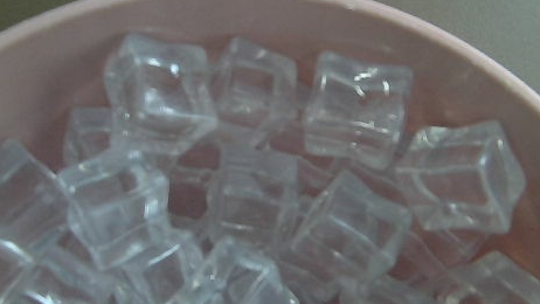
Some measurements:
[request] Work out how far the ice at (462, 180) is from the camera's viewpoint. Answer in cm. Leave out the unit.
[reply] 13.8
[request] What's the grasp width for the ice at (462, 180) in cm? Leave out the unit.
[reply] 3.0
